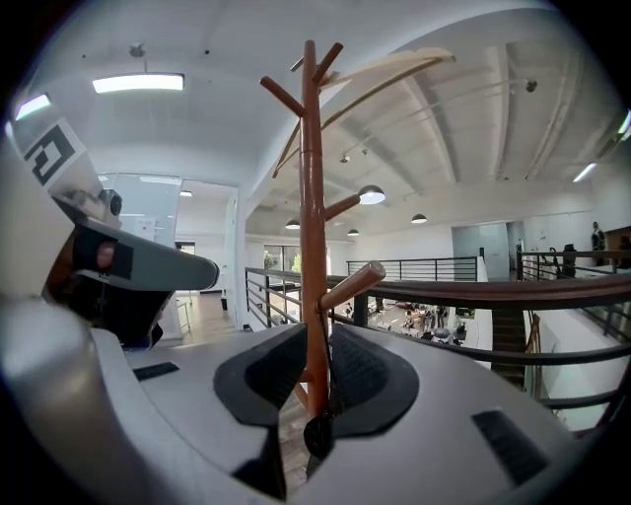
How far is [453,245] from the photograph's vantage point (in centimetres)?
370.8

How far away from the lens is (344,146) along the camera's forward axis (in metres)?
2.56

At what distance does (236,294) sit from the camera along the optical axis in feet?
7.43

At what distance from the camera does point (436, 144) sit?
225.6 cm

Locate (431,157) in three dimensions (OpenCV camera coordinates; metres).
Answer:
(2.686, -2.202, 2.652)

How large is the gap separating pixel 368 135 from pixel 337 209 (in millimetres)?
3030

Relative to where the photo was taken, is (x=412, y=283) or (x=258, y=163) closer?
(x=412, y=283)

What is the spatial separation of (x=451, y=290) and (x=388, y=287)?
0.24 m

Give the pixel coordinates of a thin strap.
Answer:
[328, 345]

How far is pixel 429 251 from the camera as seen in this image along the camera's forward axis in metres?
4.31

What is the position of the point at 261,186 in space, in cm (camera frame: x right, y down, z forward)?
(-80.0, -92.4, 198.5)

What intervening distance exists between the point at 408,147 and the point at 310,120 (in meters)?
3.65

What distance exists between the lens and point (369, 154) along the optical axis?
2815 mm

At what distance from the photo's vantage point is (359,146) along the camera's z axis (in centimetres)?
256.0

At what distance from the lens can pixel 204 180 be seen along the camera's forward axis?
6.179 ft

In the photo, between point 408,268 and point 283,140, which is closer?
point 283,140

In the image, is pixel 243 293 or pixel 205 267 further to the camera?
pixel 243 293
